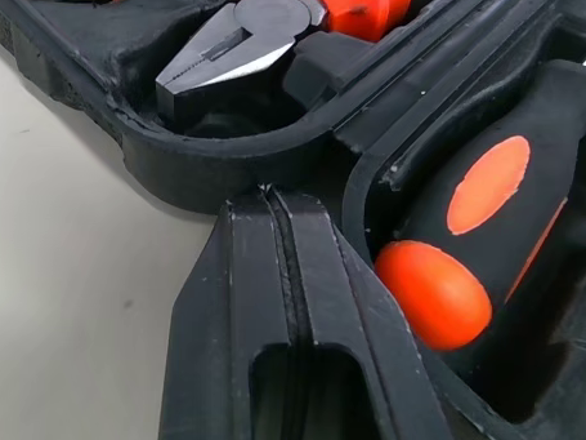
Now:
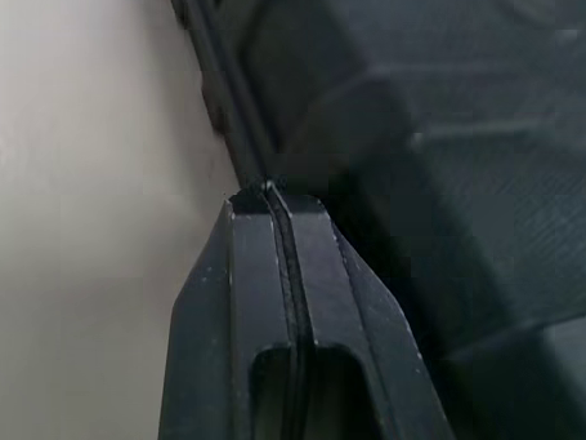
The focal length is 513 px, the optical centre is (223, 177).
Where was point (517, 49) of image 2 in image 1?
out of view
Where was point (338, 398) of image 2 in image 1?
on the gripper
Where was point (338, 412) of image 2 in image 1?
on the gripper
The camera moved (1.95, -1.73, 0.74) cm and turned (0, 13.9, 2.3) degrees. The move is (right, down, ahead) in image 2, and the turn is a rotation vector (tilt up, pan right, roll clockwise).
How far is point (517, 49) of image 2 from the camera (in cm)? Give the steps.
Same point in image 1: out of view, so can't triangulate
Estimated depth ≈ 11.0 cm
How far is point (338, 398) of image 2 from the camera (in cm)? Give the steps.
Same point in image 1: it moves with the camera, so can't triangulate
Estimated depth ≈ 6.0 cm
